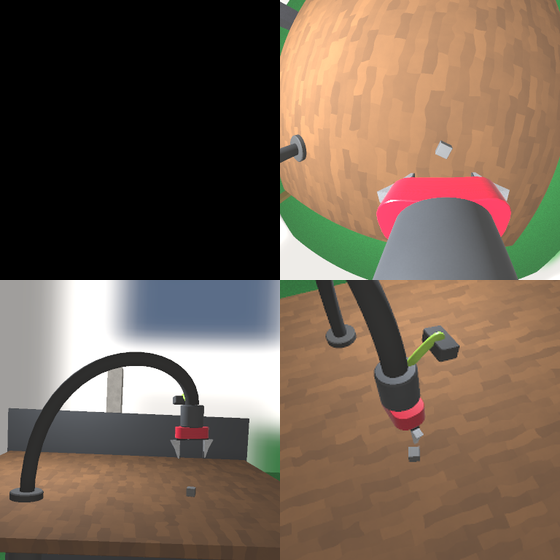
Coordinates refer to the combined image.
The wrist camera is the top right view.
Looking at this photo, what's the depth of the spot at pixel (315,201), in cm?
Approx. 38.2 centimeters.

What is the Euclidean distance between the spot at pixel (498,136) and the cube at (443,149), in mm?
Approx. 130 millimeters.

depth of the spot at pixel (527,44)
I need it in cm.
Approx. 19.4 centimeters.

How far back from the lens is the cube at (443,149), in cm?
Approx. 25.2 centimeters.

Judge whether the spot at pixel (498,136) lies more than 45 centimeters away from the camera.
Nope.

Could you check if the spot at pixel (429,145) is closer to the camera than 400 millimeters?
Yep.

